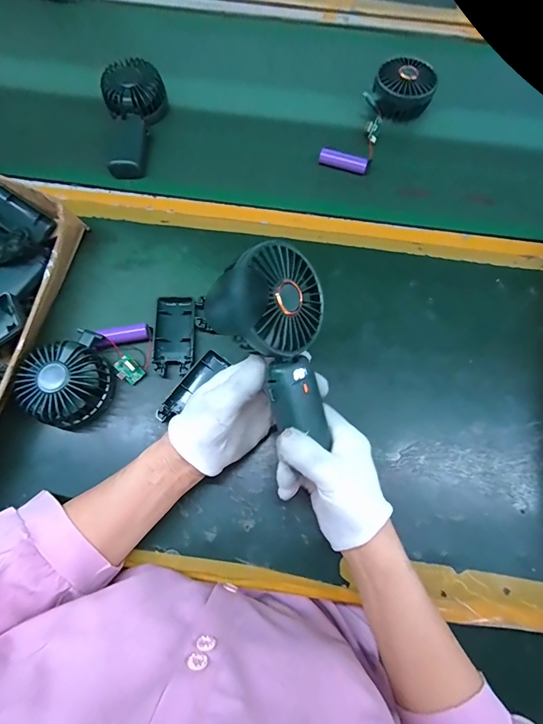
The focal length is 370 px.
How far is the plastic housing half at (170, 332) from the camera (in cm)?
42.1
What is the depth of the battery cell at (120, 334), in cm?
41.6
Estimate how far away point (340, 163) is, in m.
0.507
